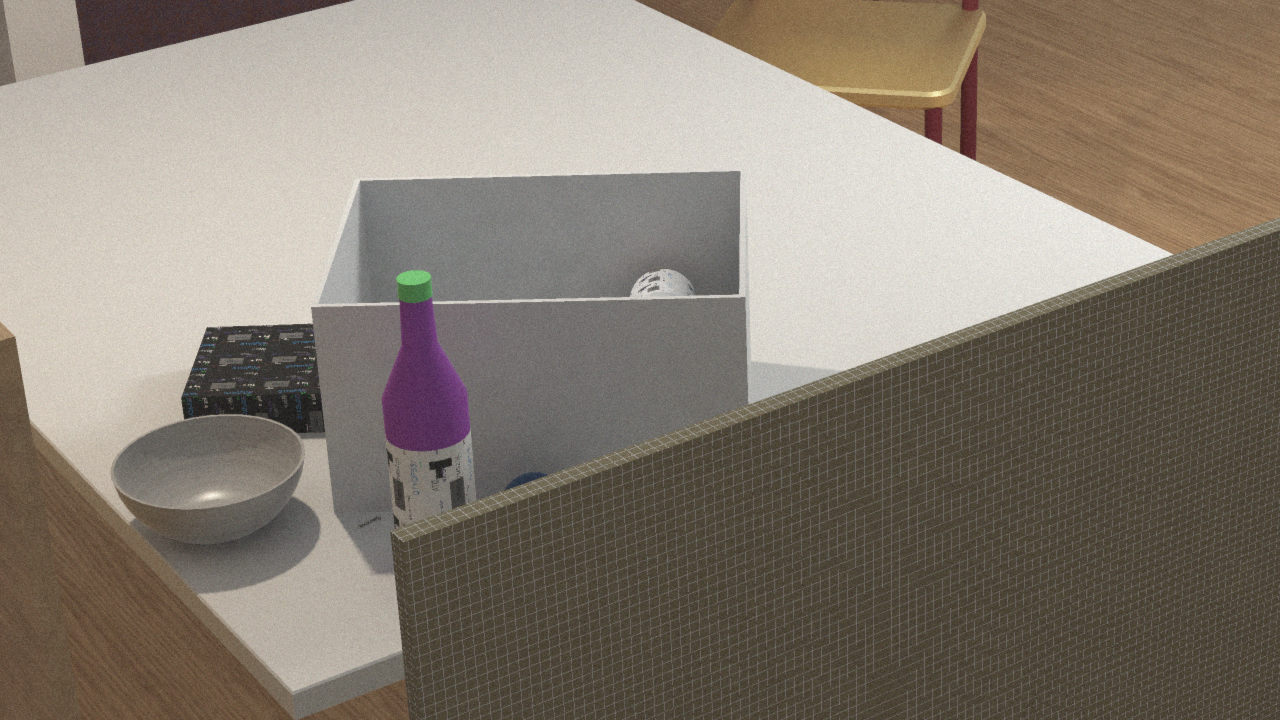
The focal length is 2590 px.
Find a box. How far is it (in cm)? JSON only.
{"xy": [257, 375], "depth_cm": 264.9}
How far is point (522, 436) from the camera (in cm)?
243.8
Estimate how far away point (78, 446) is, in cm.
262.6
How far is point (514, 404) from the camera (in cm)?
242.3
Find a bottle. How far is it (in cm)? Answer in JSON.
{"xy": [425, 415], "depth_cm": 225.8}
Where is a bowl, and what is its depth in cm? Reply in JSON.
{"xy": [209, 476], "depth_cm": 252.5}
